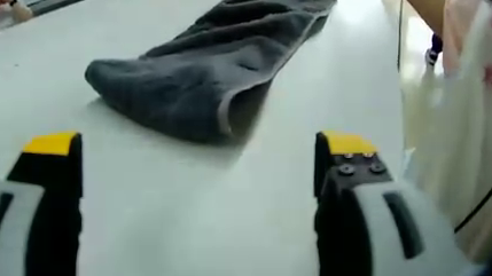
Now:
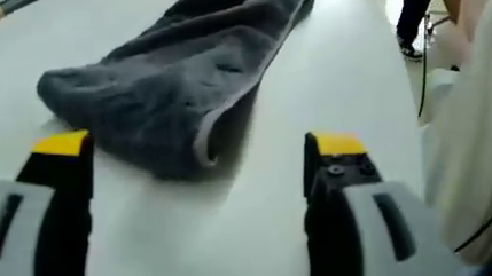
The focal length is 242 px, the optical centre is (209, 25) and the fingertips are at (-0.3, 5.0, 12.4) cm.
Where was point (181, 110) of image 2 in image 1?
[209, 87]
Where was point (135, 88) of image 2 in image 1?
[173, 74]
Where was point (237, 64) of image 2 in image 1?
[255, 64]
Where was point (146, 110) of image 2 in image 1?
[182, 88]
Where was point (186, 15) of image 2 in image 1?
[214, 24]
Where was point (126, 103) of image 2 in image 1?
[165, 85]
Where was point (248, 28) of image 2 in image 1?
[266, 38]
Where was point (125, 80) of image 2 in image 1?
[164, 69]
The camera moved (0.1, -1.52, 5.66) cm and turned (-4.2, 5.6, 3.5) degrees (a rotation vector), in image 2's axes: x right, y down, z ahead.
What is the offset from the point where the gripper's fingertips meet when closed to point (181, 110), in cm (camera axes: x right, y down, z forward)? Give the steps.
Match in image 1: (209, 87)
Lens distortion: small
Corrected for the turn = (209, 87) rotated by (4.2, -5.6, -3.5) degrees = (189, 69)
Disparity in y = 69 - 110 = -41 px
Pixels from centre = 69 - 25 = 44 px
Depth = (focal length × move down - pixels from centre × move ahead) / disparity = (242 × (-1.52) - 44 × 5.66) / (-41) = (-367.84 - 249.04) / (-41) = -616.88 / (-41) = 15.0 cm
Right of the camera ≈ -1.8 cm
Down from the camera ≈ 5.5 cm
Offset = (right, down, depth) - fingertips = (-1.8, 5.5, 15.0) - (-0.3, 5.0, 12.4) = (-1.5, 0.5, 2.6) cm
Would closing now pinch that exact spot? no
